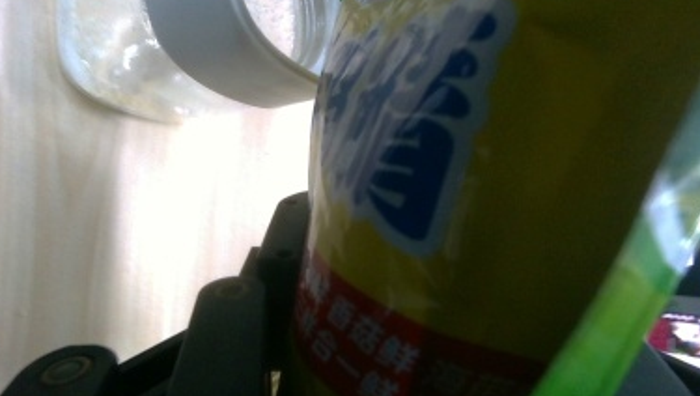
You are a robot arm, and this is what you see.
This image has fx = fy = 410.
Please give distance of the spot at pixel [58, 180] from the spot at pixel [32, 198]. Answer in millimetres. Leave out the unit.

12

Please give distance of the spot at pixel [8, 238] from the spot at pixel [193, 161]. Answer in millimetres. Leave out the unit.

88

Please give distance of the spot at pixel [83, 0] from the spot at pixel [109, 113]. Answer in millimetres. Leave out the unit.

46

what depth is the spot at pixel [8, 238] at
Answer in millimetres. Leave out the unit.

147

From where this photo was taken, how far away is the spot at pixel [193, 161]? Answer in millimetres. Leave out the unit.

215

